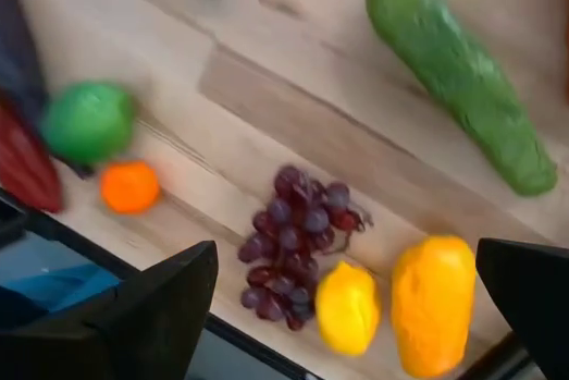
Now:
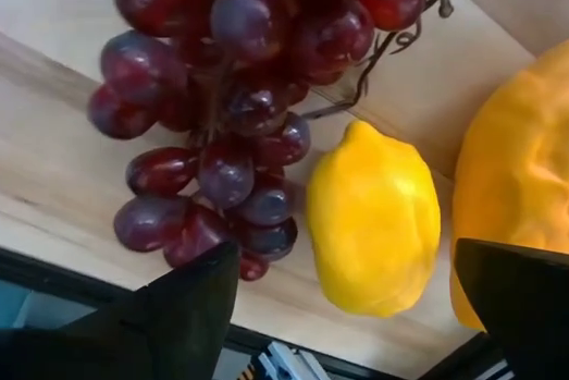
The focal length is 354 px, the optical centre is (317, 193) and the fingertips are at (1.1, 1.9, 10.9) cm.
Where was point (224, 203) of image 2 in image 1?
[282, 292]
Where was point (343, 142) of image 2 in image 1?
[333, 269]
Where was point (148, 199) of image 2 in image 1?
[253, 287]
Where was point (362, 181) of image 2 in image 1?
[337, 288]
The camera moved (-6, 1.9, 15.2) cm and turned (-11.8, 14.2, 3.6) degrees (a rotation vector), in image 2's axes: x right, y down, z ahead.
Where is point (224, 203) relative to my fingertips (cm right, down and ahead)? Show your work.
In image 1: (282, 292)
Lens distortion: small, but the shift is too small to rely on once the turn is undone
Estimated depth ≈ 10.2 cm
Right of the camera = (x - centre x) * depth / focal length = (224 - 317) * 10.2 / 354 = -2.7 cm
Down from the camera = (y - centre y) * depth / focal length = (203 - 193) * 10.2 / 354 = 0.3 cm
From the fingertips = (right, down, depth) - fingertips = (-2.7, 0.3, 10.2) - (1.1, 1.9, 10.9) = (-3.8, -1.6, -0.7) cm
Is that point where the fingertips would close? maybe
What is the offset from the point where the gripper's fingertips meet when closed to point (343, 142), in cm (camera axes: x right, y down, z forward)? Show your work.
In image 1: (333, 269)
Lens distortion: small
Without the rotation = (333, 269) rotated by (11.8, -14.2, -3.6) degrees = (247, 197)
Shift in x = 247 - 343 = -96 px
Pixels from centre = 247 - 317 = -70 px
Depth = (focal length * move right - pixels from centre * move ahead) / shift = (354 * (-6) - (-70) * 15.2) / (-96) = (-2124 - (-1064)) / (-96) = -1060 / (-96) = 11.0 cm
Right of the camera = (x - centre x) * depth / focal length = (343 - 317) * 11.0 / 354 = 0.8 cm
Down from the camera = (y - centre y) * depth / focal length = (142 - 193) * 11.0 / 354 = -1.6 cm
From the fingertips = (right, down, depth) - fingertips = (0.8, -1.6, 11.0) - (1.1, 1.9, 10.9) = (-0.3, -3.5, 0.1) cm
Is that point where the fingertips would close? no
